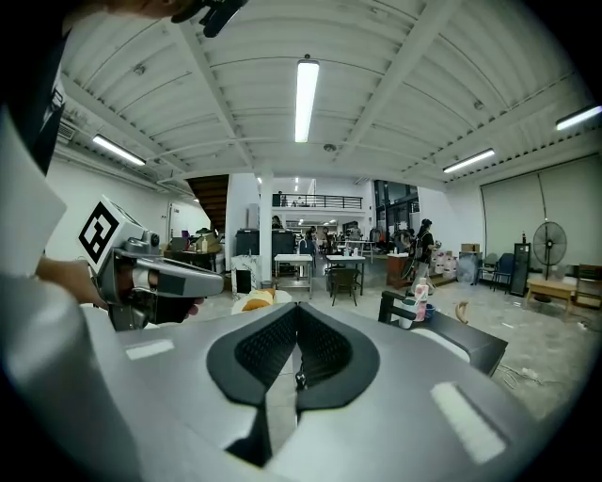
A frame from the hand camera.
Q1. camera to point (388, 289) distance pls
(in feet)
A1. 9.3

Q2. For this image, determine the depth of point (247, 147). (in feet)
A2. 8.1

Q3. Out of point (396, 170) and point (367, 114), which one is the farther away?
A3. point (396, 170)

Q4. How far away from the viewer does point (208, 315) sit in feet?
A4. 5.8

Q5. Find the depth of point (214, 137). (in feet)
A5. 6.7

